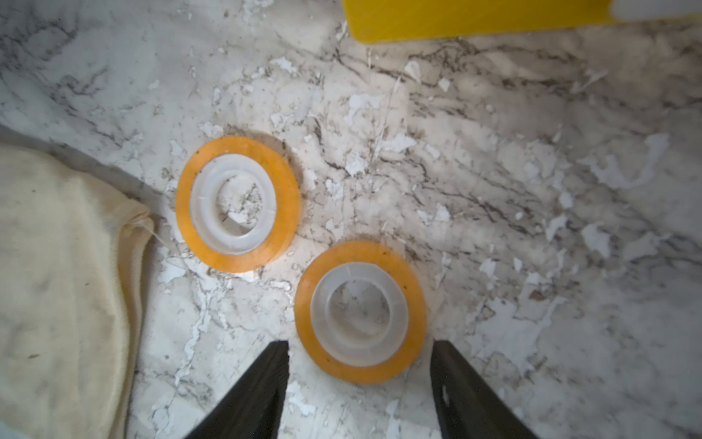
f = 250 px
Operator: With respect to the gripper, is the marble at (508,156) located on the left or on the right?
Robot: Right
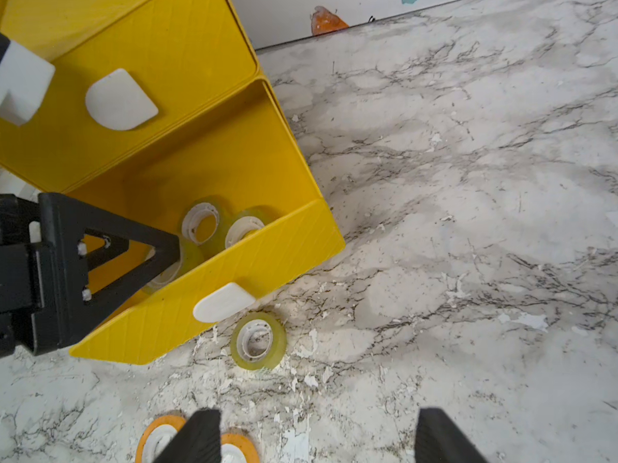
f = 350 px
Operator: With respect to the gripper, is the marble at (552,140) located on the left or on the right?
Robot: Right
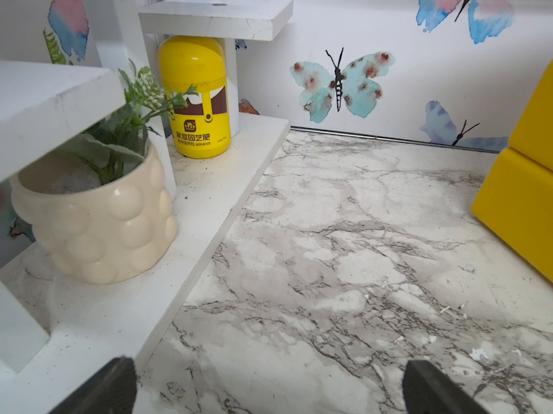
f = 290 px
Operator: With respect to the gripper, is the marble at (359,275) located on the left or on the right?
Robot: Right
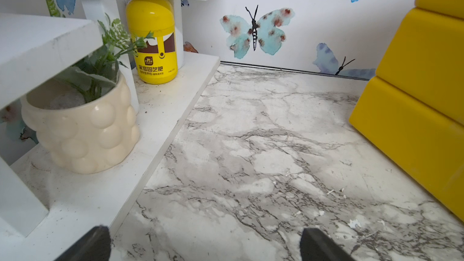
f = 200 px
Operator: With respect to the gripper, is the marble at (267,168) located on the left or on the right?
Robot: Right
